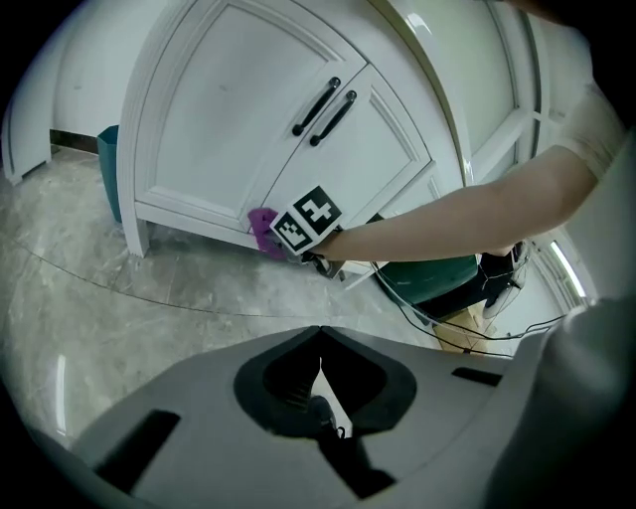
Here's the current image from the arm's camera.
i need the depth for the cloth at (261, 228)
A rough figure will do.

approx. 32 centimeters

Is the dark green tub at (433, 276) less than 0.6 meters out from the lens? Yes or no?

no

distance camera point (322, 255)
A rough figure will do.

approx. 26 centimeters

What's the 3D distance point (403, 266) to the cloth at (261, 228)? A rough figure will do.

approx. 104 centimeters

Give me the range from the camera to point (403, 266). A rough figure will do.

approx. 102 centimeters

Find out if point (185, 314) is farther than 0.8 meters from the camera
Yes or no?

no

